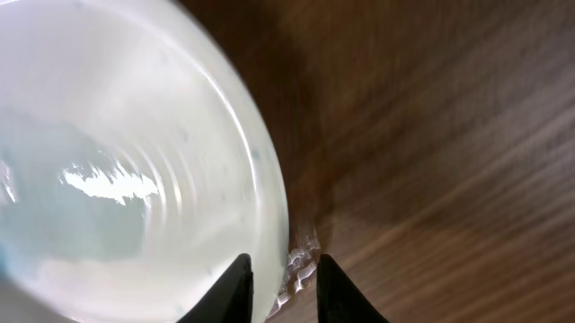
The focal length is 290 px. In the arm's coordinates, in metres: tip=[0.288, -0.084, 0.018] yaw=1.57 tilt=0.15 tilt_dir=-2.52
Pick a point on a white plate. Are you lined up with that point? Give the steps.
White plate: pixel (142, 194)
Spot straight below the gripper: (290, 227)
Gap right in the image ≈ -0.061 m
Gap up in the image ≈ 0.012 m
Image right, in the arm's axes = (cos(yaw), sin(yaw)) = (cos(1.57), sin(1.57)) = (0.001, 1.000)
Image up, in the arm's axes = (-sin(yaw), cos(yaw)) = (-1.000, 0.001)
Move = gap right × image right + gap up × image up = -0.061 × (0.001, 1.000) + 0.012 × (-1.000, 0.001) = (-0.012, -0.061) m
New position = tip + move = (0.288, -0.084) + (-0.012, -0.061) = (0.276, -0.145) m
Distance to move = √((-0.012)² + (-0.061)²) = 0.062 m
Lined up (within 0.02 m)? 0.062 ≥ 0.02, so no
